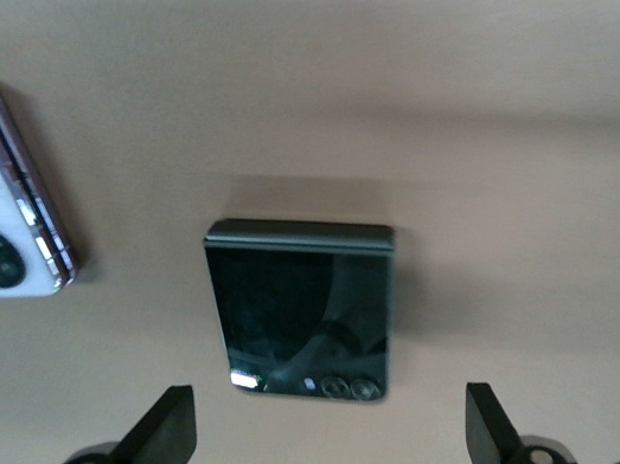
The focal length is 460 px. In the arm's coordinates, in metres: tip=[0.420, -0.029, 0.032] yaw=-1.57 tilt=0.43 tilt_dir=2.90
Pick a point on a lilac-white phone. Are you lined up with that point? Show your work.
Lilac-white phone: pixel (16, 227)
Spot straight below the gripper: (341, 347)
Error right in the image ≈ -0.123 m
Error up in the image ≈ 0.049 m
Image right, in the arm's axes = (cos(yaw), sin(yaw)) = (cos(-1.57), sin(-1.57)) = (0.001, -1.000)
Image up, in the arm's axes = (-sin(yaw), cos(yaw)) = (1.000, 0.001)
Move = error right × image right + error up × image up = -0.123 × (0.001, -1.000) + 0.049 × (1.000, 0.001) = (0.049, 0.123) m
New position = tip + move = (0.420, -0.029) + (0.049, 0.123) = (0.469, 0.094) m
Distance to move = √(0.049² + 0.123²) = 0.132 m
Lined up (within 0.02 m)? 0.132 ≥ 0.02, so no
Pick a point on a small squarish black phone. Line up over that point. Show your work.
Small squarish black phone: pixel (302, 309)
Spot straight below the gripper: (341, 347)
Error right in the image ≈ -0.014 m
Error up in the image ≈ 0.018 m
Image right, in the arm's axes = (cos(yaw), sin(yaw)) = (cos(-1.57), sin(-1.57)) = (0.001, -1.000)
Image up, in the arm's axes = (-sin(yaw), cos(yaw)) = (1.000, 0.001)
Move = error right × image right + error up × image up = -0.014 × (0.001, -1.000) + 0.018 × (1.000, 0.001) = (0.018, 0.014) m
New position = tip + move = (0.420, -0.029) + (0.018, 0.014) = (0.438, -0.015) m
Distance to move = √(0.018² + 0.014²) = 0.023 m
Lined up before the move (within 0.02 m)? 0.023 ≥ 0.02, so no
